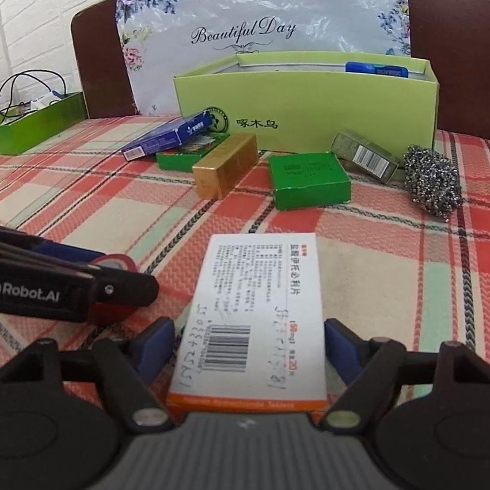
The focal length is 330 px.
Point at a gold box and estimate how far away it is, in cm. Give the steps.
Location: (226, 165)
Edge pixels: (214, 149), (239, 181)
Apparent size = √((239 − 214)² + (181 − 149)²) = 41 px
True size ≈ 3.7 cm
Depth = focal length × true size / apparent size = 330 × 3.7 / 41 = 29.8 cm
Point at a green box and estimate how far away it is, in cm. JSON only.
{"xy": [305, 180], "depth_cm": 25.2}
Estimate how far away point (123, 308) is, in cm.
17.8
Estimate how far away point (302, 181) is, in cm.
25.1
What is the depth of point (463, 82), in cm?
32.1
